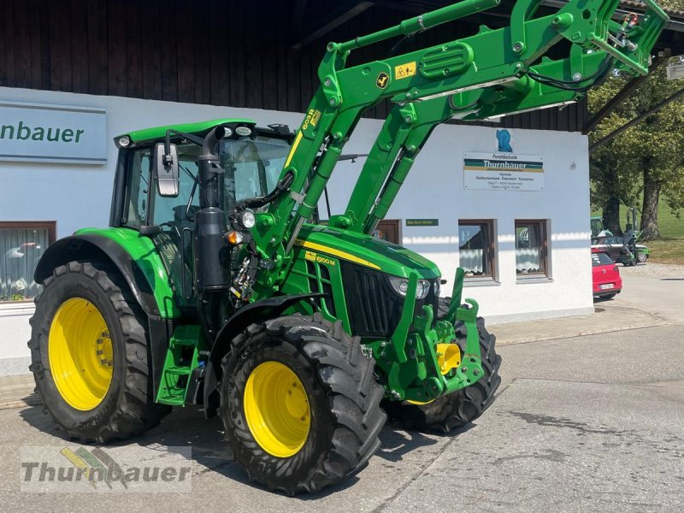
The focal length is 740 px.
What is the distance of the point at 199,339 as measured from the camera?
5.83 meters

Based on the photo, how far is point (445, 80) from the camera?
198 inches

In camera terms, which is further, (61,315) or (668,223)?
(668,223)

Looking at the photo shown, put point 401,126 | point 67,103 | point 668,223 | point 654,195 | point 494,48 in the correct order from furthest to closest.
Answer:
point 668,223
point 654,195
point 67,103
point 401,126
point 494,48

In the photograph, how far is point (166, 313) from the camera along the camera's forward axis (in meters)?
5.86

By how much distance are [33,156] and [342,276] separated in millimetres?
5477

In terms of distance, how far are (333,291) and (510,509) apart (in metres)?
1.98

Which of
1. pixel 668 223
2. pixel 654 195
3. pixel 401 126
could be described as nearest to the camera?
pixel 401 126

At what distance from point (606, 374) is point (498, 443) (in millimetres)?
3578

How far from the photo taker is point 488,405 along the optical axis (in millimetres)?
6039

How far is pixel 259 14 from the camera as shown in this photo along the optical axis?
11117 mm

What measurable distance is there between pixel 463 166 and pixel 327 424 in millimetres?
9193

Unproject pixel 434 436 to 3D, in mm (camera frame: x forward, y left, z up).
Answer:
(6113, -769, -1492)

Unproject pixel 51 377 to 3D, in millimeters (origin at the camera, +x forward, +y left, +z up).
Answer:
(6324, 2490, -1038)

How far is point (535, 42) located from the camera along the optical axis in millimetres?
4617

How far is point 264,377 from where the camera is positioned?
5094 mm

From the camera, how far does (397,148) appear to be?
19.5 feet

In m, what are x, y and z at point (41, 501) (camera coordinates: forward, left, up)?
(4.71, 1.92, -1.57)

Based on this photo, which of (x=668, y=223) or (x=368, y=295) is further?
(x=668, y=223)

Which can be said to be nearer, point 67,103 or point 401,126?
point 401,126

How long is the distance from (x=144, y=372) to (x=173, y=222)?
1282 mm

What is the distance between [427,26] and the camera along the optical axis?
5.09 m

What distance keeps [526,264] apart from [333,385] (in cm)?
1036
